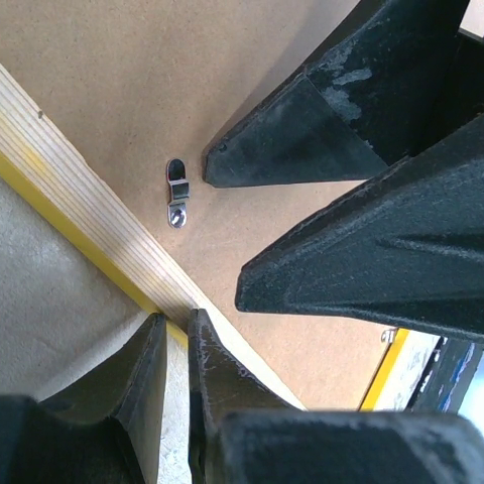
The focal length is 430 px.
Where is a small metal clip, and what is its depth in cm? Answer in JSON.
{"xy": [177, 182], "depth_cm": 14.6}
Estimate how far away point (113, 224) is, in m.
0.124
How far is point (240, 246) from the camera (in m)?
0.178
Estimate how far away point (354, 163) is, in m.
0.153
